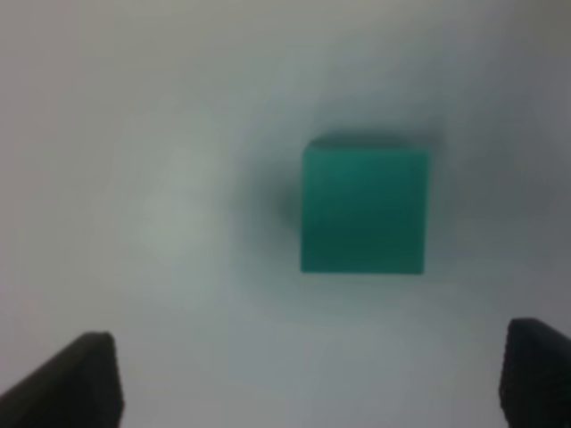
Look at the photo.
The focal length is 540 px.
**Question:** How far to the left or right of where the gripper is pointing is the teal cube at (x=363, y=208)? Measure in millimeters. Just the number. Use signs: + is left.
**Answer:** -23

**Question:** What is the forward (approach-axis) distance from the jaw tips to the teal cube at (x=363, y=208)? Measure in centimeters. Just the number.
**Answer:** 5.8

